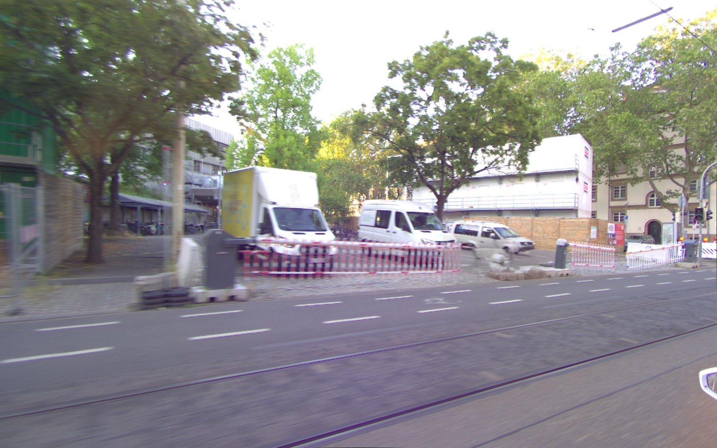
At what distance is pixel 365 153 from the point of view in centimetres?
6886

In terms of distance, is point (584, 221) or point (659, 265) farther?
point (584, 221)

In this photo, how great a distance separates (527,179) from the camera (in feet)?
101

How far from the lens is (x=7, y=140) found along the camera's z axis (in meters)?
11.9

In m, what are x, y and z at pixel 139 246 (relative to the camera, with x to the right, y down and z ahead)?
(-9.10, 0.77, 15.11)

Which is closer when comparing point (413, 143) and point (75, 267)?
point (75, 267)

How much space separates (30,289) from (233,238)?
4.00 metres

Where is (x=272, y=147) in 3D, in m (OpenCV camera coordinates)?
(-6.02, -5.19, 24.99)

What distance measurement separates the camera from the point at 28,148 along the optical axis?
12.2 metres

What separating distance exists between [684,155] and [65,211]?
46662 mm

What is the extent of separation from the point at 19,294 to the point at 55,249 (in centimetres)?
416

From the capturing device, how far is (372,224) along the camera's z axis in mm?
16865

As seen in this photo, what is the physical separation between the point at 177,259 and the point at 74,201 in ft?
22.0

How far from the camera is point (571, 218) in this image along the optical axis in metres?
27.4

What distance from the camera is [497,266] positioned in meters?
13.7

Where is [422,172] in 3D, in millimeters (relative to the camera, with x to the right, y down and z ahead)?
(3016, -2562, 17963)

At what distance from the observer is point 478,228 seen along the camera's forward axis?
1904 centimetres

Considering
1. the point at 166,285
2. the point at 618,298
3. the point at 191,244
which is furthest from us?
the point at 191,244

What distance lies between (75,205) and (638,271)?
20500 mm

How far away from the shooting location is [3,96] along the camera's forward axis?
9.91m

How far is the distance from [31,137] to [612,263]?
73.3 feet

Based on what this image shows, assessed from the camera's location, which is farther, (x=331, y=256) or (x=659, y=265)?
(x=659, y=265)

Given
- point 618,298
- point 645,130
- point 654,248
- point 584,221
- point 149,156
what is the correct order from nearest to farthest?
point 618,298 < point 149,156 < point 654,248 < point 584,221 < point 645,130
